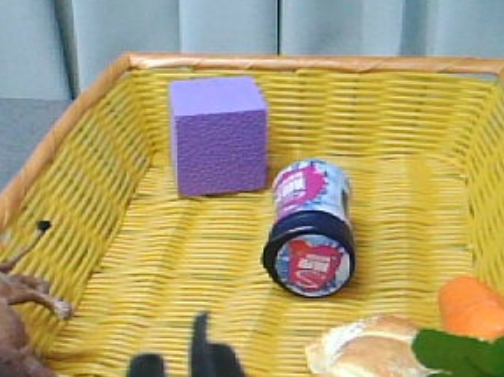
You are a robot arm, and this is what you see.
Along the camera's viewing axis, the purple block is 548 millimeters out.
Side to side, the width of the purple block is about 62 millimeters.
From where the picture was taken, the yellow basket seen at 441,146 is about 609 millimeters away.
